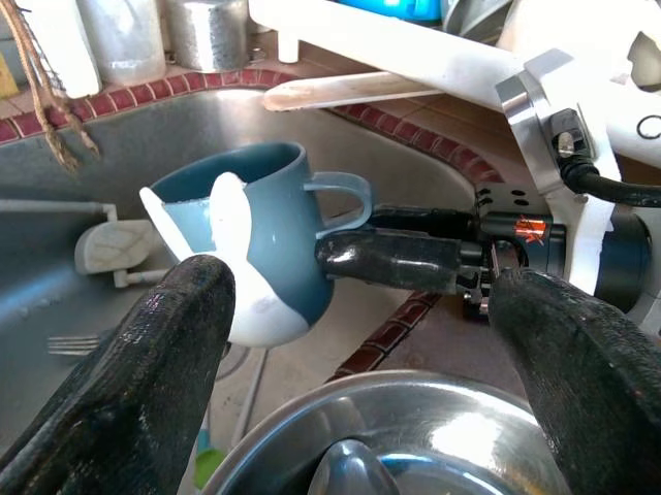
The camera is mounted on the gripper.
Q: Find the depth of the point at column 91, row 362. [millimetres] Tell me briefly.
A: I'd say 62 mm.
Q: What is the distance between the camera and the point at column 570, row 125? [millimetres] Tell me briefly.
A: Close to 136 mm.
Q: Let me know the depth of the point at column 89, row 110. [millimetres] Tell me briefly.
A: Its depth is about 367 mm.
Q: What distance separates the point at column 223, row 100 from the camera? [millimetres] Tell me briefly.
A: Somewhere near 446 mm.
Q: Judging by depth only, is the point at column 315, row 199 nearer to the viewer than the point at column 246, row 387? (Y/N)
A: Y
Q: Say how far the point at column 315, row 199 is from the point at column 318, row 281. [millimetres] Tell me briefly.
A: About 42 mm.
